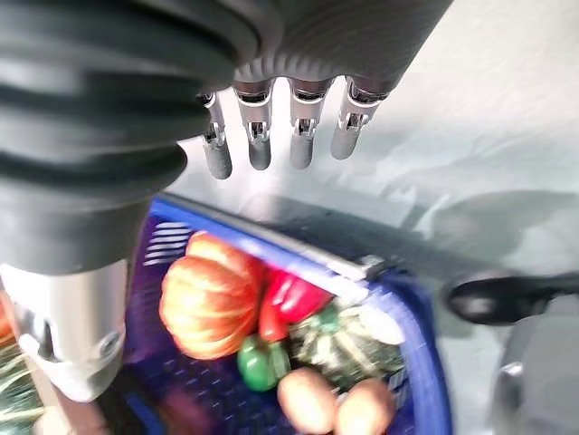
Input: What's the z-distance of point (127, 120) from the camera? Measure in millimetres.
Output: 48 millimetres
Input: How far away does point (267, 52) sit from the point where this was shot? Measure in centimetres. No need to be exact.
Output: 7 centimetres
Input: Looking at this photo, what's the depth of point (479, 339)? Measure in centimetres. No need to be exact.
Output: 53 centimetres
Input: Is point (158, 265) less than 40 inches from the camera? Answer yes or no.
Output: yes
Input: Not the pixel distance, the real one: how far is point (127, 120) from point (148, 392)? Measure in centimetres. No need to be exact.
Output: 50 centimetres
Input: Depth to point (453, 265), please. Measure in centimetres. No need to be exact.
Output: 54 centimetres
